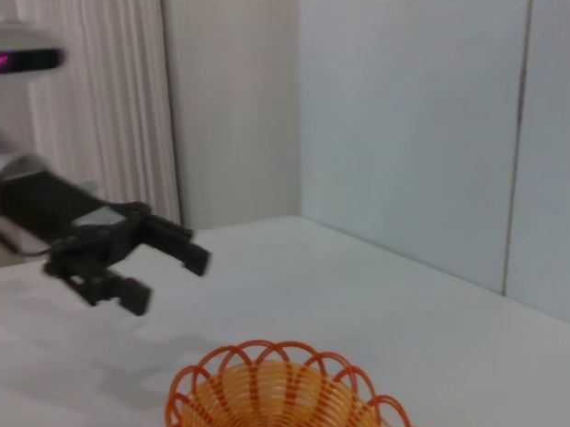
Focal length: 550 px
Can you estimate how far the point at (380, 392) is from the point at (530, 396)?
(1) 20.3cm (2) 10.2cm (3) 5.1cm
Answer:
(2)
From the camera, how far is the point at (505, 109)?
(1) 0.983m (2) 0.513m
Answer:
(2)
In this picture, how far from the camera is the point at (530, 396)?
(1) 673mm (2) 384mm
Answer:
(2)
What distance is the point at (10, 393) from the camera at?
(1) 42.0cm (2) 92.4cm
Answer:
(1)
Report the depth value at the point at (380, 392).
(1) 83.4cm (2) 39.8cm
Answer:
(2)
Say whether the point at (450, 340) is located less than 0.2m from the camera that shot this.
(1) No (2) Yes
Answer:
(1)
